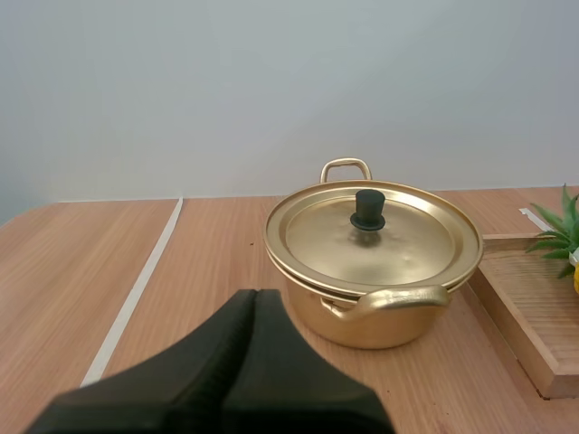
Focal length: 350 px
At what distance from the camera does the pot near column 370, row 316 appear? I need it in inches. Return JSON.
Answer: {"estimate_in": 8.2}
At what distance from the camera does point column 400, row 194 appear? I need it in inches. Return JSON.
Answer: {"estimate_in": 13.3}
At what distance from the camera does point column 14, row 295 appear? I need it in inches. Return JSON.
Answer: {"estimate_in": 13.2}
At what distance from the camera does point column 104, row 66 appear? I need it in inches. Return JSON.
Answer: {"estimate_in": 16.1}
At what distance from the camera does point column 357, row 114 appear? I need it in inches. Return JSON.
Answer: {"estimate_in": 17.5}
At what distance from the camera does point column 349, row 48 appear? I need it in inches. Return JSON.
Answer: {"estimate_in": 15.9}
